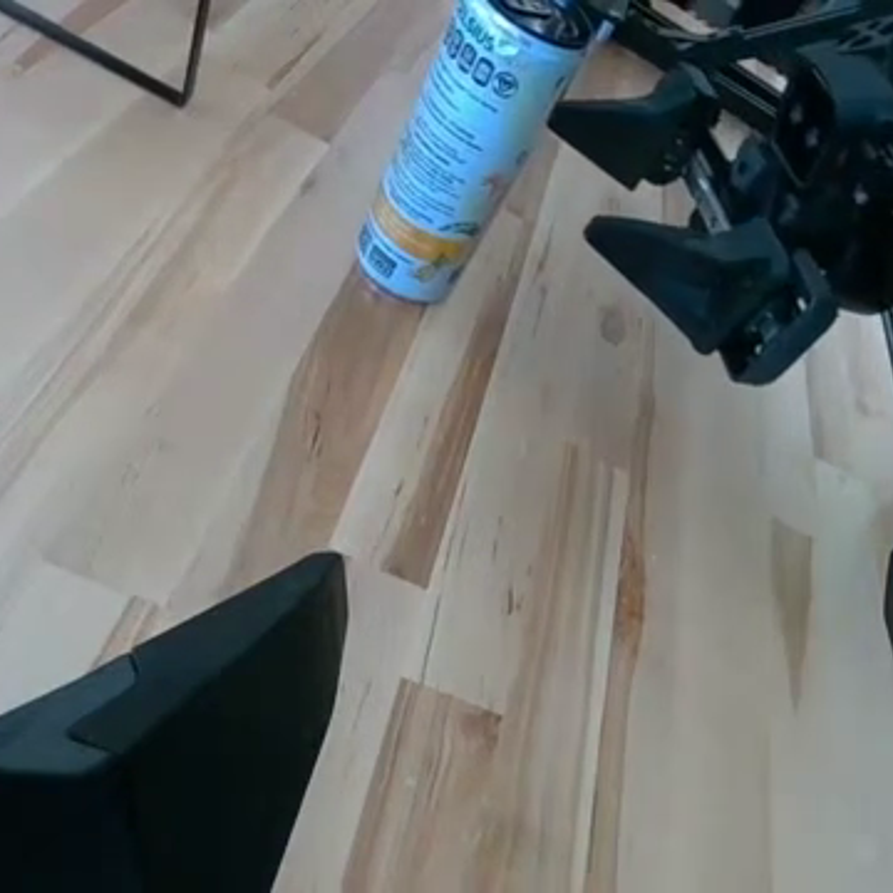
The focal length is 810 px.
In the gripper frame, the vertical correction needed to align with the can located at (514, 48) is 10 centimetres up.
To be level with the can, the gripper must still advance 26 centimetres.
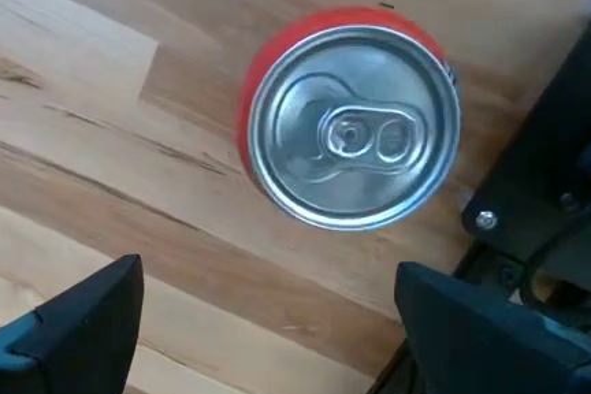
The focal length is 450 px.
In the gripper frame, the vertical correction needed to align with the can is 4 centimetres up.
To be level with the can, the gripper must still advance 2 centimetres.
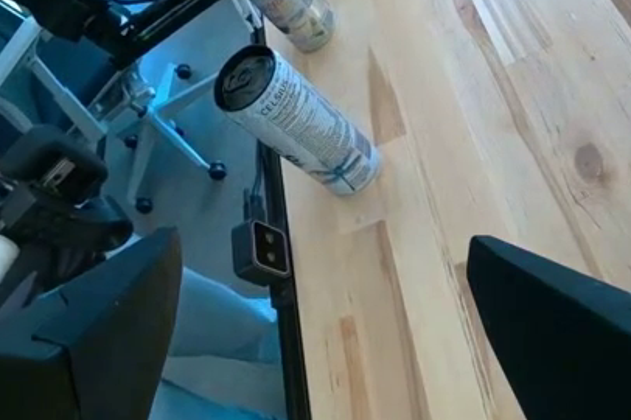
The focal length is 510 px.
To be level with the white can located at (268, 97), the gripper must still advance 24 centimetres.
